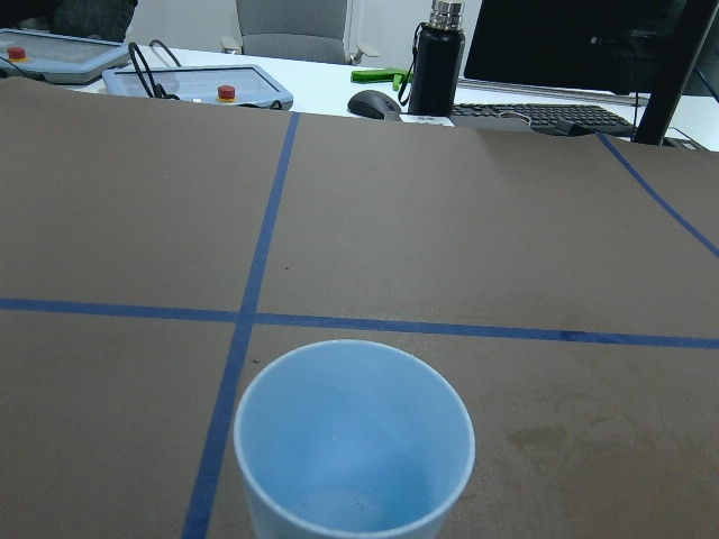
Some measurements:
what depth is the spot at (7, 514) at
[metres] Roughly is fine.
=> Somewhere near 0.22 metres.
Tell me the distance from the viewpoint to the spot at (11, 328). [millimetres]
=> The spot at (11, 328) sits about 302 millimetres away.
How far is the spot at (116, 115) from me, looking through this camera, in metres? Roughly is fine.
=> 0.59 metres from the camera.
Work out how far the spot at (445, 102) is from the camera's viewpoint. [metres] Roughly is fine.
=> It's 0.82 metres away.
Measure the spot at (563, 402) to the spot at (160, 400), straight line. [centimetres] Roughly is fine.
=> The distance is about 22 centimetres.
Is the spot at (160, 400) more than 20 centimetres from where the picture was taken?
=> Yep.
